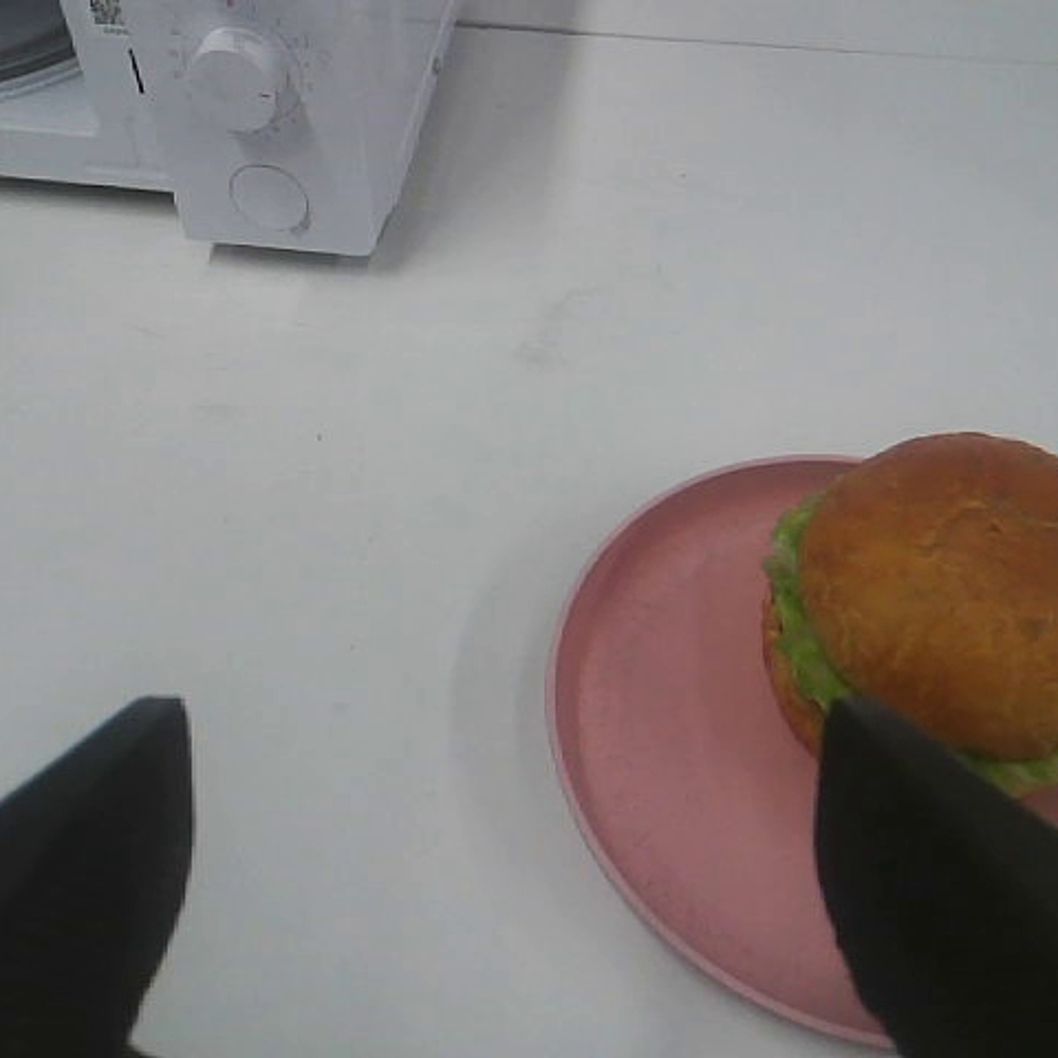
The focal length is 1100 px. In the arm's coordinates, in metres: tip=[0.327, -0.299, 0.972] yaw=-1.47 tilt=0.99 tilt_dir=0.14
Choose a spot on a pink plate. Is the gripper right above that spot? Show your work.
Pink plate: pixel (682, 765)
Where the gripper would land: below the image
Gap right in the image ~ 0.049 m
Gap up in the image ~ 0.090 m
Image right, in the arm's axes = (cos(yaw), sin(yaw)) = (cos(-1.47), sin(-1.47)) = (0.101, -0.995)
Image up, in the arm's axes = (-sin(yaw), cos(yaw)) = (0.995, 0.101)
Move = gap right * image right + gap up * image up = 0.049 * (0.101, -0.995) + 0.090 * (0.995, 0.101) = (0.094, -0.040) m
New position = tip + move = (0.327, -0.299) + (0.094, -0.040) = (0.421, -0.339) m
Distance to move = sqrt(0.094**2 + (-0.040)**2) = 0.102 m
Lined up (within 0.02 m)? 0.102 >= 0.02, so no
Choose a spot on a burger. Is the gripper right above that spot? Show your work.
Burger: pixel (966, 585)
Where the gripper would land: below the image
Gap right in the image ~ 0.122 m
Gap up in the image ~ 0.108 m
Image right, in the arm's axes = (cos(yaw), sin(yaw)) = (cos(-1.47), sin(-1.47)) = (0.101, -0.995)
Image up, in the arm's axes = (-sin(yaw), cos(yaw)) = (0.995, 0.101)
Move = gap right * image right + gap up * image up = 0.122 * (0.101, -0.995) + 0.108 * (0.995, 0.101) = (0.120, -0.110) m
New position = tip + move = (0.327, -0.299) + (0.120, -0.110) = (0.447, -0.409) m
Distance to move = sqrt(0.120**2 + (-0.110)**2) = 0.163 m
Lined up (within 0.02 m)? 0.163 >= 0.02, so no
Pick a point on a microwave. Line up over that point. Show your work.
Microwave: pixel (272, 111)
Where the gripper would land: below the image
Gap right in the image ~ -0.096 m
Gap up in the image ~ 0.339 m
Image right, in the arm's axes = (cos(yaw), sin(yaw)) = (cos(-1.47), sin(-1.47)) = (0.101, -0.995)
Image up, in the arm's axes = (-sin(yaw), cos(yaw)) = (0.995, 0.101)
Move = gap right * image right + gap up * image up = -0.096 * (0.101, -0.995) + 0.339 * (0.995, 0.101) = (0.328, 0.130) m
New position = tip + move = (0.327, -0.299) + (0.328, 0.130) = (0.655, -0.169) m
Distance to move = sqrt(0.328**2 + 0.130**2) = 0.353 m
Lined up before the move (within 0.02 m)? 0.353 >= 0.02, so no
